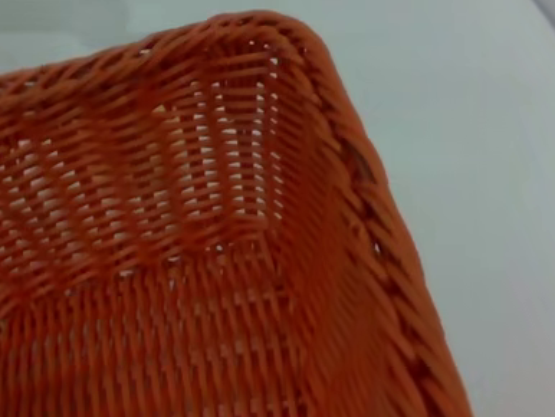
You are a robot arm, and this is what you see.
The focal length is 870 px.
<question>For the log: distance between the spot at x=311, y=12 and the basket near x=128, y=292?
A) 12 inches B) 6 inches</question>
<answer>A) 12 inches</answer>
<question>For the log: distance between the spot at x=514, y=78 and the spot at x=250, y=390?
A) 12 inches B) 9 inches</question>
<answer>A) 12 inches</answer>
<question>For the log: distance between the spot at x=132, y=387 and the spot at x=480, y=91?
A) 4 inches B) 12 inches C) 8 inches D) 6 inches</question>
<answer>B) 12 inches</answer>
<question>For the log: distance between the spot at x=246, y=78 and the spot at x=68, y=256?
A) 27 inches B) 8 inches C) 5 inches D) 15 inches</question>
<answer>C) 5 inches</answer>
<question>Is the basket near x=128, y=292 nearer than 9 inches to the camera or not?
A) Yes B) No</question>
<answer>B) No</answer>
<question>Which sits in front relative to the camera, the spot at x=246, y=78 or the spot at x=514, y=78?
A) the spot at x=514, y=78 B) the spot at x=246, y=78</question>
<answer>B) the spot at x=246, y=78</answer>
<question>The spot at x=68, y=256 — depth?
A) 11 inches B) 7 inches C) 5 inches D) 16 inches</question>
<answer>D) 16 inches</answer>
